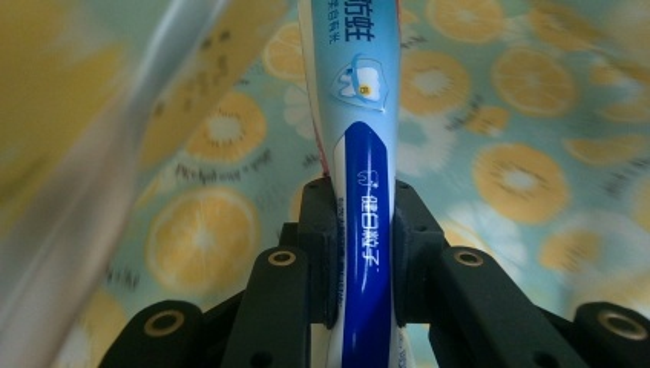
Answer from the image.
Input: How far into the scene is the point at (135, 210), counting from the camera? Report lengths in cm.
Output: 15.8 centimeters
Input: Estimate how far from the lens the bag at (85, 209) is. Report lengths in cm.
Output: 15.8 centimeters
Input: How far away does the toothpaste tube at (361, 115) sit from the point where this was shot? Report lengths in cm.
Output: 8.3 centimeters
Input: Distance of the blurred pale strap at (115, 170) from the lens? Report lengths in cm.
Output: 16.6 centimeters
Input: is the camera less than 10 centimeters away from the point at (264, 302)
Answer yes or no.
Output: yes
Input: What's the distance to the point at (534, 78) from the camera position? Report lengths in cm.
Output: 19.2 centimeters
Input: Along the viewing direction, how far away is the point at (172, 129)? Report lengths in cm.
Output: 17.5 centimeters
